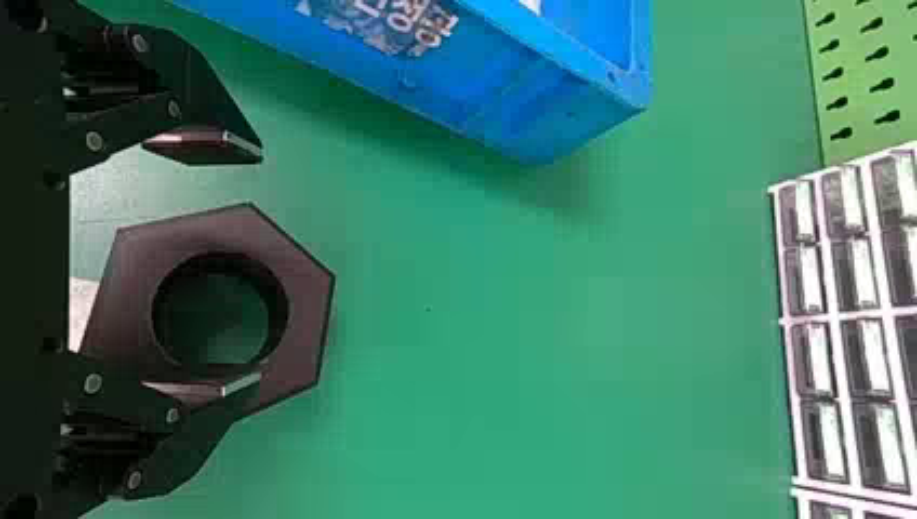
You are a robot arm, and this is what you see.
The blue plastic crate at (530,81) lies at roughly 27.4 centimetres from the camera.
